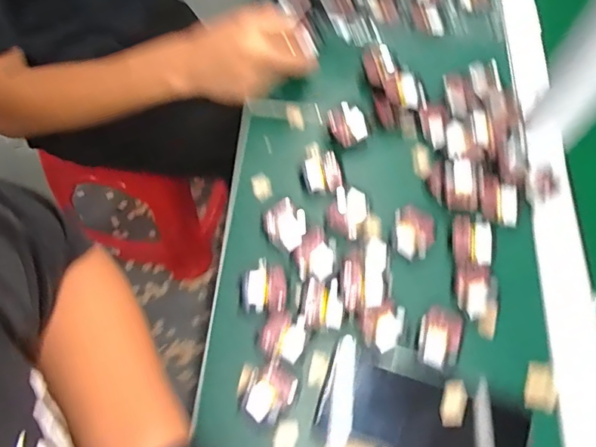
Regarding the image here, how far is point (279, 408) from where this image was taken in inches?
16.08

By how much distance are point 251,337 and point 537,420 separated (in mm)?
245

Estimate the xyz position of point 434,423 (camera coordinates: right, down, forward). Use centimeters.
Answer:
(10.9, 16.0, 40.7)

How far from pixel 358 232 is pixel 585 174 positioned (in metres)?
0.256

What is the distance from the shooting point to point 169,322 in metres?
1.169

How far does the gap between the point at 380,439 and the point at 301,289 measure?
0.450ft

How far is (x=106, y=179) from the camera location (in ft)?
3.037

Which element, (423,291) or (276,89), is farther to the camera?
(276,89)

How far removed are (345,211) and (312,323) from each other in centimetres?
11.7

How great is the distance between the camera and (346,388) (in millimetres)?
420

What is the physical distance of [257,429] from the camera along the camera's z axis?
0.402 m

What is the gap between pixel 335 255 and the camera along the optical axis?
0.463 metres

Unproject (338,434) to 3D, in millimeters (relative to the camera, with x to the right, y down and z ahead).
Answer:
(32, 168, 404)

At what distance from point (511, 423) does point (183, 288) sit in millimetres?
912

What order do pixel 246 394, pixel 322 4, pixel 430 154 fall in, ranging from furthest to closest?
pixel 322 4 > pixel 430 154 > pixel 246 394

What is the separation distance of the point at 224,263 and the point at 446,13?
427 millimetres

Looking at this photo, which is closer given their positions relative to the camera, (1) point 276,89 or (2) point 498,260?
(2) point 498,260

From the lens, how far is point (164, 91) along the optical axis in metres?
0.569

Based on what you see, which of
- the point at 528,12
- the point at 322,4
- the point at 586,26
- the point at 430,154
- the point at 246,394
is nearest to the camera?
the point at 246,394

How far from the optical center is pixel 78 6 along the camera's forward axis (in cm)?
67.5

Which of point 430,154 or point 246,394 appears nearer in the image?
point 246,394

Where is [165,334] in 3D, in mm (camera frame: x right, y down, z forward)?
(-303, 253, 1151)

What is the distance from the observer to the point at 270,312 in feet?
1.450
